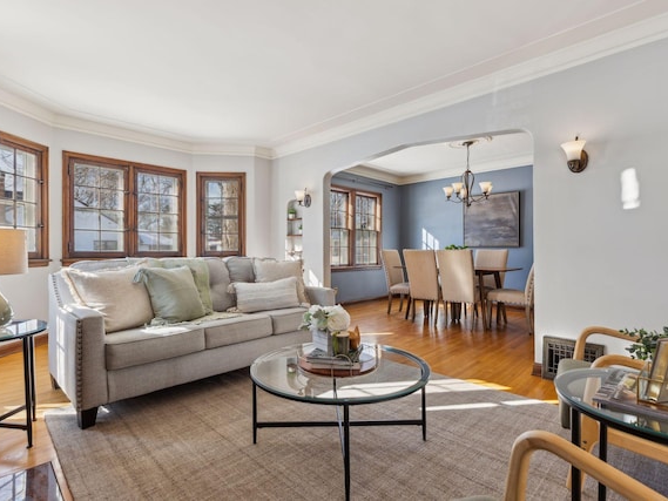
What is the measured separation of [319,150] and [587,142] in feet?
10.2

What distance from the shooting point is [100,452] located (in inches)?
73.6

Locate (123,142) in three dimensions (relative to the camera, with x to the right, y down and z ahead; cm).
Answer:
(-276, -142, 480)

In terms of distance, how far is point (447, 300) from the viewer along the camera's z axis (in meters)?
4.88

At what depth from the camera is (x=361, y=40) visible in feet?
9.28

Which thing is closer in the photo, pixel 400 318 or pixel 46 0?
pixel 46 0

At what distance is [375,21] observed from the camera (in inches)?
102

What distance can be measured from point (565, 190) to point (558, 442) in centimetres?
267

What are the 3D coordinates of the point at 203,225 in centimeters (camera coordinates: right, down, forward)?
(-195, -37, 549)

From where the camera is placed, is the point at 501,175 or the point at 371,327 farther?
the point at 501,175

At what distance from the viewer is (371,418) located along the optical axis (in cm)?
230

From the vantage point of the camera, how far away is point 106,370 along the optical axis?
2.18 meters

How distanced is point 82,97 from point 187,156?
1728mm

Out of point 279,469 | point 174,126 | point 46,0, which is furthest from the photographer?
point 174,126

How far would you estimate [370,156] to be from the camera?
4.51m

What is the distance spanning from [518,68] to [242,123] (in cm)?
309

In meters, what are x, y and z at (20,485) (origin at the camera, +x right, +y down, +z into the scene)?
(-1.39, 1.04, 1.61)

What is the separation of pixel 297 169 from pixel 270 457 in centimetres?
421

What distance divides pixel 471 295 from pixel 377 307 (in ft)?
6.96

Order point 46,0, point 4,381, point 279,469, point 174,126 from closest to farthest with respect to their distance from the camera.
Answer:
point 279,469, point 46,0, point 4,381, point 174,126

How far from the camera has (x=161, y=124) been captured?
183 inches

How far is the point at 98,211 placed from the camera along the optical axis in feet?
15.1
